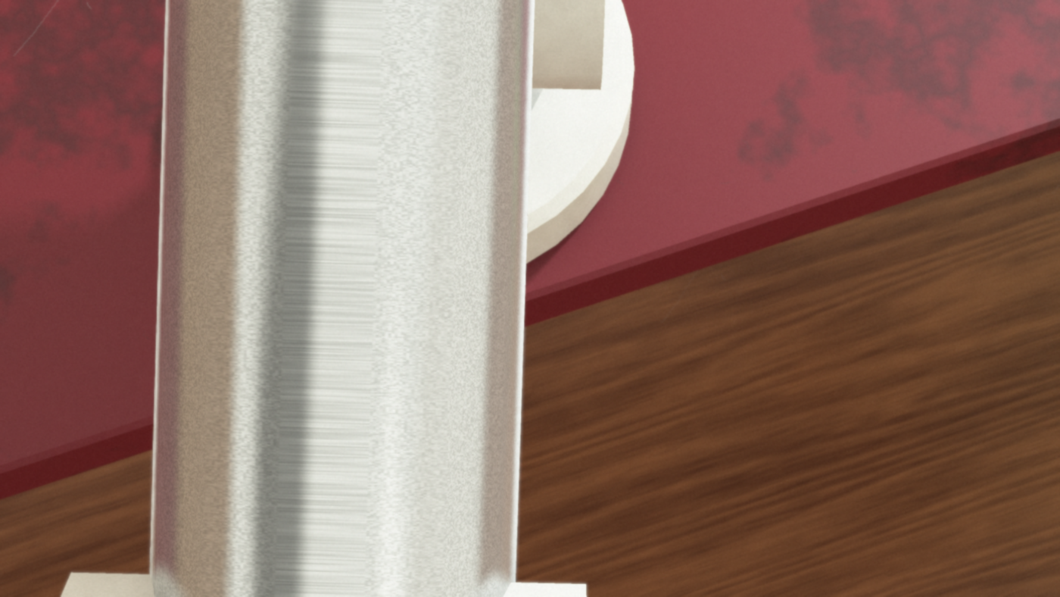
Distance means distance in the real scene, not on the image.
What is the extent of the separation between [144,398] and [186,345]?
0.32 meters

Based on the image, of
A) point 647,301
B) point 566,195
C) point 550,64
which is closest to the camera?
point 550,64

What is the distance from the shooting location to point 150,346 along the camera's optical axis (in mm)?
869

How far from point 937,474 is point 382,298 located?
1.22m

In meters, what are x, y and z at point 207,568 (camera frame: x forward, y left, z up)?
(0.546, 0.066, -0.055)

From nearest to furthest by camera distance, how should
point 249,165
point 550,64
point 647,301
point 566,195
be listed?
point 249,165 < point 550,64 < point 566,195 < point 647,301

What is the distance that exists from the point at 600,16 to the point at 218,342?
8.53 inches

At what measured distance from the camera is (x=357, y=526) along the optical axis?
0.54m

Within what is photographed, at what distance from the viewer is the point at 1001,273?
1.76 m

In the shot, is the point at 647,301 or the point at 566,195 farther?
the point at 647,301

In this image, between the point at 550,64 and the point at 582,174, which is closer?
the point at 550,64

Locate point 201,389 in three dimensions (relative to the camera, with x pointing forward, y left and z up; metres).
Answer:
(0.548, 0.068, -0.019)

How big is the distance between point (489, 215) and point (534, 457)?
117.2 cm

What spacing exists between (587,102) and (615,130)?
0.043 ft

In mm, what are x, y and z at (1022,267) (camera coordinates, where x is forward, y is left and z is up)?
(1761, -325, 20)

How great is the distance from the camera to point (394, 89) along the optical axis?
53.8 centimetres

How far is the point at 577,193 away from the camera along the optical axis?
85.2 centimetres

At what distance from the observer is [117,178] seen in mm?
888

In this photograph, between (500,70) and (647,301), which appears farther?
(647,301)

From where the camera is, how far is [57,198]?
0.89 meters

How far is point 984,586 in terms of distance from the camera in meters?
1.69

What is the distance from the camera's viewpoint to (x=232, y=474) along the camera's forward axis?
544 millimetres

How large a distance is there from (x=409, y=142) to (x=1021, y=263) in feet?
4.17
